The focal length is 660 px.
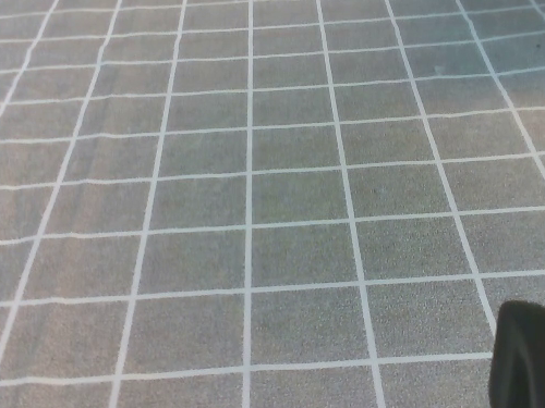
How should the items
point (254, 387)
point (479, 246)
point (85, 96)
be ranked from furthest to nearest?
point (85, 96) > point (479, 246) > point (254, 387)

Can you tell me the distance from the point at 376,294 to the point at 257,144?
12.1 centimetres

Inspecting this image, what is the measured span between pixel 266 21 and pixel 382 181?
0.186 m

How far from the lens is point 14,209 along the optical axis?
334 millimetres

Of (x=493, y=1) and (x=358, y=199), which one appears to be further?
(x=493, y=1)

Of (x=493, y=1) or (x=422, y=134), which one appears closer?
(x=422, y=134)

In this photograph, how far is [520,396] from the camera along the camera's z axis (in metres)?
0.077

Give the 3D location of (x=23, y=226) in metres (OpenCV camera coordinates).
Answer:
(-0.119, 0.011, 0.323)

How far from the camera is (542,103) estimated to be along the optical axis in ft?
1.203

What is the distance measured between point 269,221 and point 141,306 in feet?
0.237

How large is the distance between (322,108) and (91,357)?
19.3 cm

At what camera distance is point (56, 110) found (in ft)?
1.309

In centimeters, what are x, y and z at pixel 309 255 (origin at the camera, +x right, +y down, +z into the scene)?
(1.6, 2.3, 29.5)

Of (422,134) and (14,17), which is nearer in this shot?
(422,134)

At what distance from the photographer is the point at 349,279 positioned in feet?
0.928

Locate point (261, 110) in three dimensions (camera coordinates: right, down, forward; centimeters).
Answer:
(-0.7, -5.4, 38.3)

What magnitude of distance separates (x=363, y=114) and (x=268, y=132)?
0.055 meters

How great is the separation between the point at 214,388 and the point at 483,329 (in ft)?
0.352

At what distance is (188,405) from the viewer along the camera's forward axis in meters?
0.243

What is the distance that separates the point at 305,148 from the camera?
1.160ft

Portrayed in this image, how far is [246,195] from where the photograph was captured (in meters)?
0.329

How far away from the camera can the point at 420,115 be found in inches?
14.47

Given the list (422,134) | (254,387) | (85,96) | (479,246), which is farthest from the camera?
(85,96)
